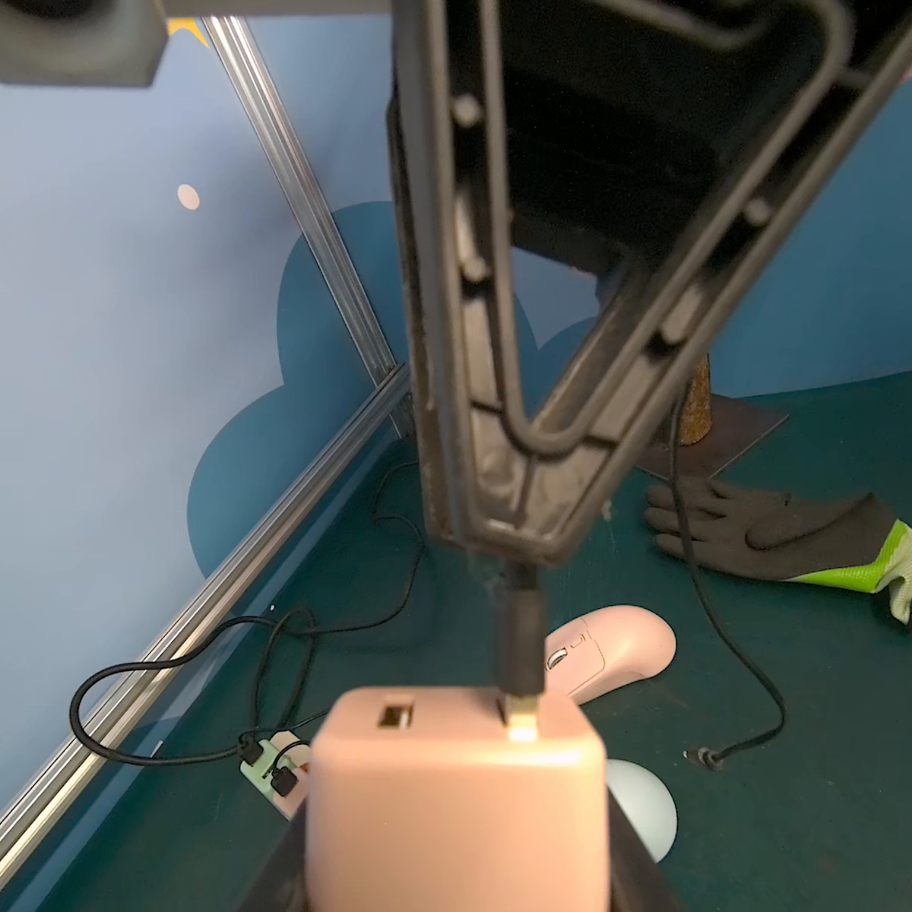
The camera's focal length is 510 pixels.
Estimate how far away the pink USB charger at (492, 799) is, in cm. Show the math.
Physical size ≈ 4.0 cm
Edges: (306, 799), (607, 799)
Apparent size = 607 − 306 = 301 px
Distance from the camera = focal length × physical size ÷ apparent size = 510 × 4.0 ÷ 301 = 6.8 cm
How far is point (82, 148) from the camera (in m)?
0.465
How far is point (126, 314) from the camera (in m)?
0.496
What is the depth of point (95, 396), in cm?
47.6
